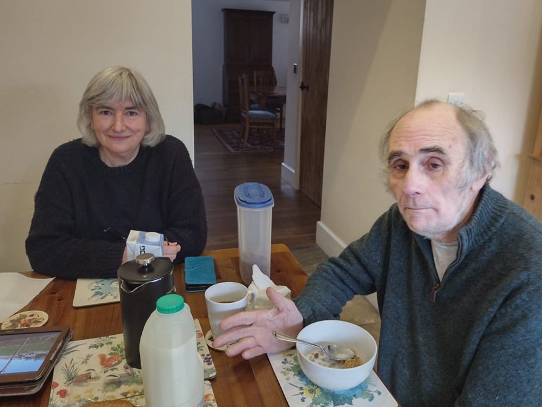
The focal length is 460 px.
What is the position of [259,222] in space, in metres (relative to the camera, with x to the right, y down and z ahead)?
(-0.03, 0.05, 1.22)

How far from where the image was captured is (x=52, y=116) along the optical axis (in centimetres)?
201

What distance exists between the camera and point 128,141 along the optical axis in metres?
1.43

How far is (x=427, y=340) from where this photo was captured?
1051 millimetres

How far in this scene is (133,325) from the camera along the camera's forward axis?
849 millimetres

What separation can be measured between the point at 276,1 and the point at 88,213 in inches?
319

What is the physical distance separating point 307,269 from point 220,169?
2.64m

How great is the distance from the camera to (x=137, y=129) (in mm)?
1436

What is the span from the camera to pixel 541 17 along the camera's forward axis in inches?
84.4

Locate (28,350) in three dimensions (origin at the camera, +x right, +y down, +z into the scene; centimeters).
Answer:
(-47, 28, 90)

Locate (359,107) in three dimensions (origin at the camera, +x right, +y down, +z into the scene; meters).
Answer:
(0.50, -0.54, 2.59)

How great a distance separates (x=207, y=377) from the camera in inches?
34.3

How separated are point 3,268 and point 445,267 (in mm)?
1976

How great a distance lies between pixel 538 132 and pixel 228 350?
206 centimetres

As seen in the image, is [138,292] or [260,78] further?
[260,78]

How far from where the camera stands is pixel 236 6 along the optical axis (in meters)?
8.55

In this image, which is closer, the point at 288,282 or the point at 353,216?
the point at 288,282

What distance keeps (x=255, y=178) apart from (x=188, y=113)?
2.94 m

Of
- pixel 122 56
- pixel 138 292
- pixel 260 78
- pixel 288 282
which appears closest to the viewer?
pixel 138 292

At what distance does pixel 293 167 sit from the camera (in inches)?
186

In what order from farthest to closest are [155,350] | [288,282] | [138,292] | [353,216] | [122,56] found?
[353,216] → [122,56] → [288,282] → [138,292] → [155,350]

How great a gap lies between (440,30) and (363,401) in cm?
171

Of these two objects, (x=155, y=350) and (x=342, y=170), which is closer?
(x=155, y=350)
